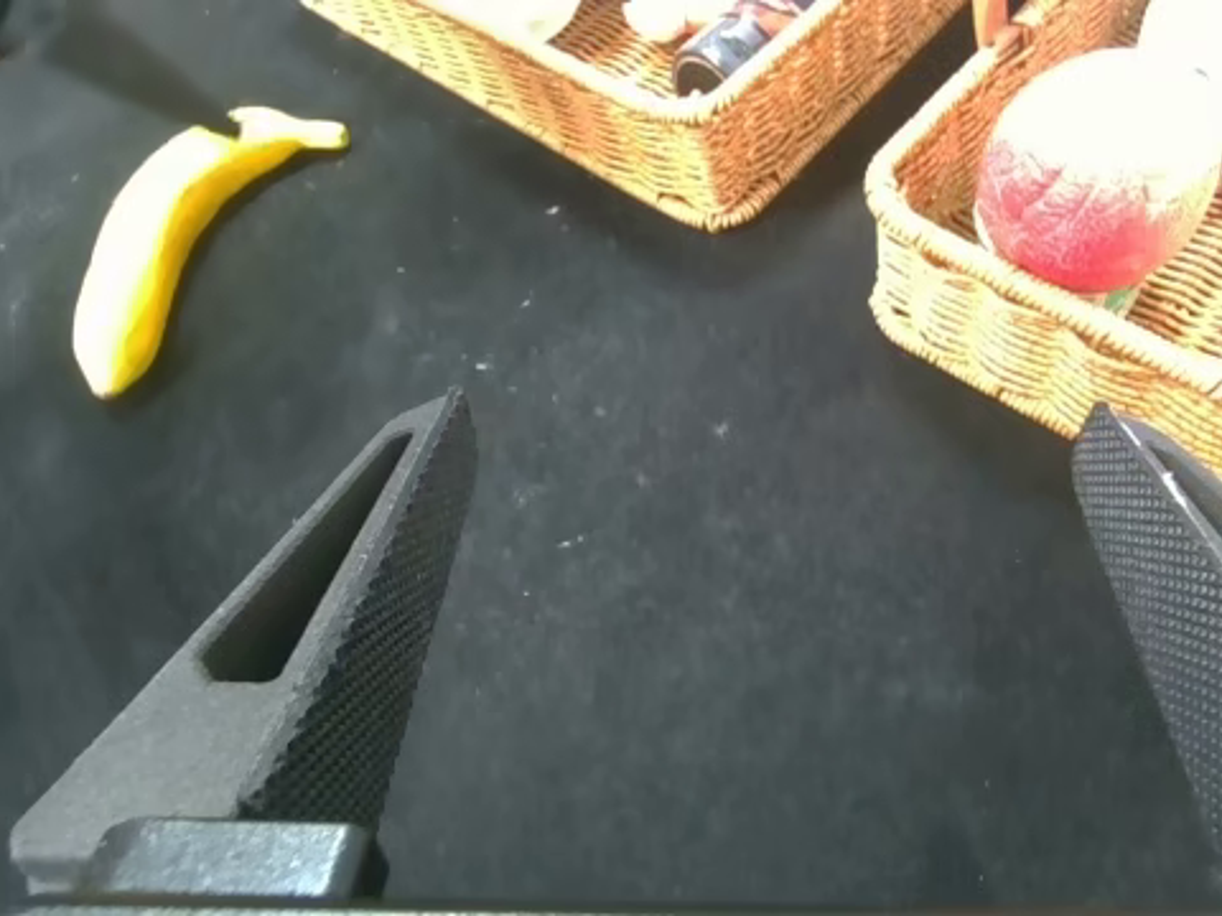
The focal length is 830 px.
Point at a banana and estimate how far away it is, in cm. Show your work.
Position in the image: (159, 240)
Edge pixels: (74, 346), (282, 112)
Apparent span = sqrt((282 - 74)**2 + (346 - 112)**2) = 313 px
Actual span ~ 16.3 cm
Distance from the camera = focal length * actual span / apparent span = 830 * 16.3 / 313 = 43.2 cm
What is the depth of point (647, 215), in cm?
39.0
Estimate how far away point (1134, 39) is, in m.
0.357
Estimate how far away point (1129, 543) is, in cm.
10.9
